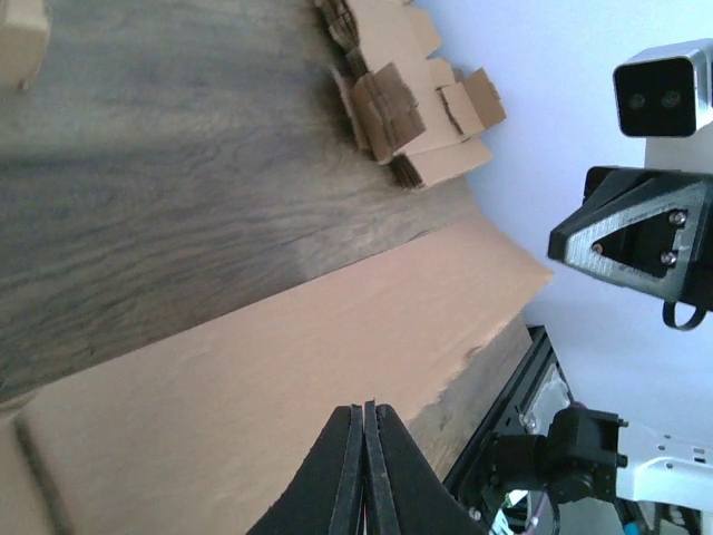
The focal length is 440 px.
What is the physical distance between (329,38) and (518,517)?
65.1 cm

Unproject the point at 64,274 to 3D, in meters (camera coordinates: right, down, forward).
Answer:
(-0.183, 0.002, 0.266)

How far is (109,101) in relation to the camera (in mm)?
316

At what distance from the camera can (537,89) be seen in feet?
2.202

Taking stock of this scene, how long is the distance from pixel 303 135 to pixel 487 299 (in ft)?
1.020

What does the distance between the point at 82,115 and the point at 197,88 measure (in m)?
0.105

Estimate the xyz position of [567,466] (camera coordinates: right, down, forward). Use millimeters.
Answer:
(213, 201, 446)

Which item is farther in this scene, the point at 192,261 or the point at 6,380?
the point at 192,261

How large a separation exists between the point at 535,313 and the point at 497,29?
481mm

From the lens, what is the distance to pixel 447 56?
730 millimetres

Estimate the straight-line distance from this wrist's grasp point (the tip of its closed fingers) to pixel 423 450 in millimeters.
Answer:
404

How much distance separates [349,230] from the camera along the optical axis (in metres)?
0.470

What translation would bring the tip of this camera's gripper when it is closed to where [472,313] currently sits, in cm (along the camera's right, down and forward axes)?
(5.2, -1.5, 11.0)

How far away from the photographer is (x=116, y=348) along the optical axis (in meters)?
0.276

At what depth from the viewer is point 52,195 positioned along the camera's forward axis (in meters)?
0.273

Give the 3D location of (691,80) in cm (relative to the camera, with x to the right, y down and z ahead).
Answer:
(15.9, -9.2, 20.8)

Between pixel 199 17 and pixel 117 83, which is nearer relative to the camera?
pixel 117 83

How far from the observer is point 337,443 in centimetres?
7.4

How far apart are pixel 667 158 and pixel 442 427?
0.359 metres

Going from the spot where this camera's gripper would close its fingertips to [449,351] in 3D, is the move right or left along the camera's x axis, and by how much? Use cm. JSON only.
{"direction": "right", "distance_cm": 3.5}

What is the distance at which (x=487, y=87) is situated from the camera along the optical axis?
2.255ft

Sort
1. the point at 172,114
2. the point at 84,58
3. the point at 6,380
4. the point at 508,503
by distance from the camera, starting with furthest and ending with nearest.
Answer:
the point at 508,503 > the point at 172,114 > the point at 84,58 > the point at 6,380

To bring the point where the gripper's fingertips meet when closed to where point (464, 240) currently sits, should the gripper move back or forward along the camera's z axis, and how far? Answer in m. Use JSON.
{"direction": "forward", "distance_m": 0.157}

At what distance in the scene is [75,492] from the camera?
9.1 centimetres

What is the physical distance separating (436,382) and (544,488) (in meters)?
0.410

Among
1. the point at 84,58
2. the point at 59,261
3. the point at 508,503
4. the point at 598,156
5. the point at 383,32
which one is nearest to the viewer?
the point at 59,261

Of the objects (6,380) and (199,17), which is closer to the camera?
(6,380)
